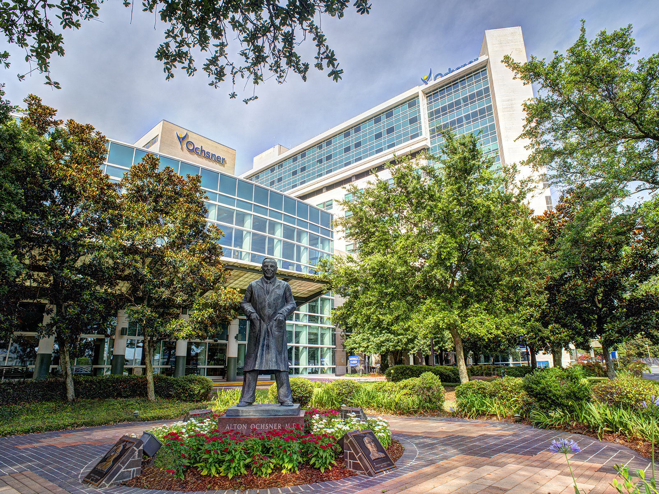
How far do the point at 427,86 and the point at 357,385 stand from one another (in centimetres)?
4938

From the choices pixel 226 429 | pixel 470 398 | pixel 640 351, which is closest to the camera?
pixel 226 429

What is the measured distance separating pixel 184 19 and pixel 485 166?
13.3 m

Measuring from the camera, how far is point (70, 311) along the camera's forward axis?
13004 mm

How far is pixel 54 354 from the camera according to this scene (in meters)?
18.9

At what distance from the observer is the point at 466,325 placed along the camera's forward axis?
13.1m

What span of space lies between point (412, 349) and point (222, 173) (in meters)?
20.7

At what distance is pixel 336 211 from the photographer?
51843 millimetres

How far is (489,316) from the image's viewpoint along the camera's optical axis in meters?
13.3

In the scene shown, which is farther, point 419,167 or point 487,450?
point 419,167

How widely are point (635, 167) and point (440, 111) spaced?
138ft

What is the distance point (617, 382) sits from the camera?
795cm

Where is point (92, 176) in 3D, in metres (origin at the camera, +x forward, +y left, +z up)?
(14.33, 9.02, 2.70)

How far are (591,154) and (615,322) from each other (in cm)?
920

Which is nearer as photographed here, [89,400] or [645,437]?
[645,437]

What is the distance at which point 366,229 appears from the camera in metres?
17.2

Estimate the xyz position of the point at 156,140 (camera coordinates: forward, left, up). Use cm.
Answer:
(3684, 1701, 1053)

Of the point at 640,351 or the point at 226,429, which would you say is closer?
the point at 226,429

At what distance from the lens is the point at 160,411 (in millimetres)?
12605

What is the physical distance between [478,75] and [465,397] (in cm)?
5051

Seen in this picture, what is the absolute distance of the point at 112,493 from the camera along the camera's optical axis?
15.9 feet

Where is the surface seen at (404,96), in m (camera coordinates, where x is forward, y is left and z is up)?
(53.26, -11.02, 22.02)

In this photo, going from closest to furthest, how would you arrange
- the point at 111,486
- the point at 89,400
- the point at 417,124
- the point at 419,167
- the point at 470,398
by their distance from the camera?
the point at 111,486 < the point at 470,398 < the point at 89,400 < the point at 419,167 < the point at 417,124
